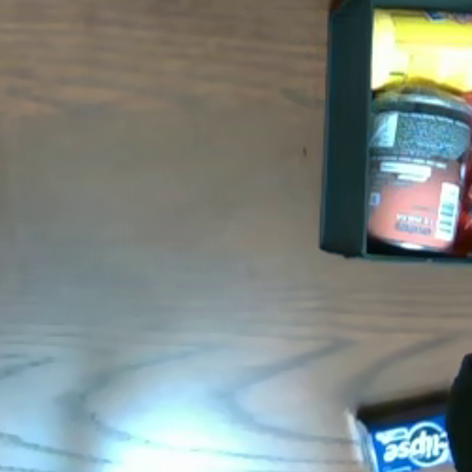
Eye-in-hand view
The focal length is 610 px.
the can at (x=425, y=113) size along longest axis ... 4 in
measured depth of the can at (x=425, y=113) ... 16 in
